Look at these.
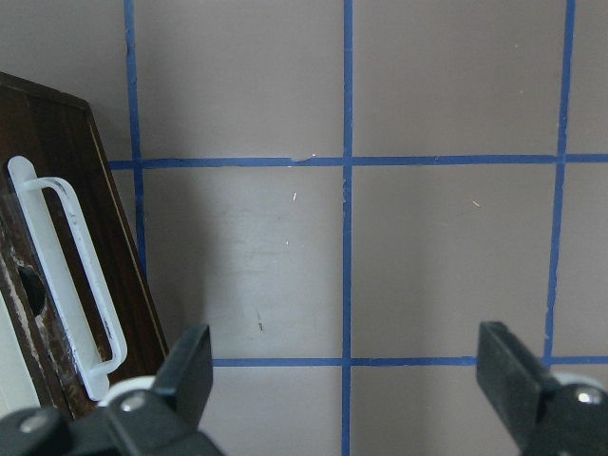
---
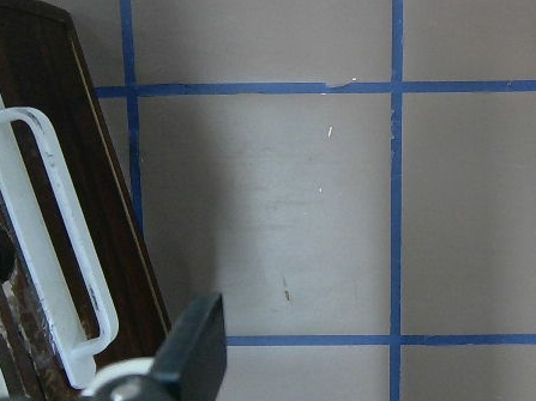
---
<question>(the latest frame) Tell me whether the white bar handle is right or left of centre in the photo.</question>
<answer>Left</answer>
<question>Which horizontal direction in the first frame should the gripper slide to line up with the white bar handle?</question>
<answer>Left</answer>
